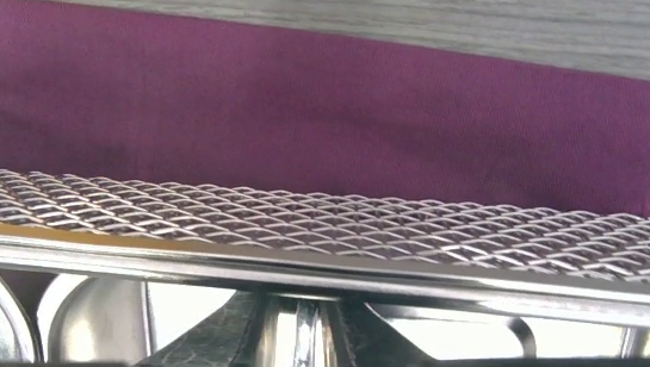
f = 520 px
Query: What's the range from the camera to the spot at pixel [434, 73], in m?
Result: approx. 0.140m
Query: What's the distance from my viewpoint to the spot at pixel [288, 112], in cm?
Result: approx. 14.4cm
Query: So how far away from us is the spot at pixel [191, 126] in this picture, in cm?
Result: approx. 14.7cm
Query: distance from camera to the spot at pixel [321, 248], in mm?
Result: approx. 96mm
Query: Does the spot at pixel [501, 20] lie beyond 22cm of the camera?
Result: no
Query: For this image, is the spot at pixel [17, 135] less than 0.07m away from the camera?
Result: no
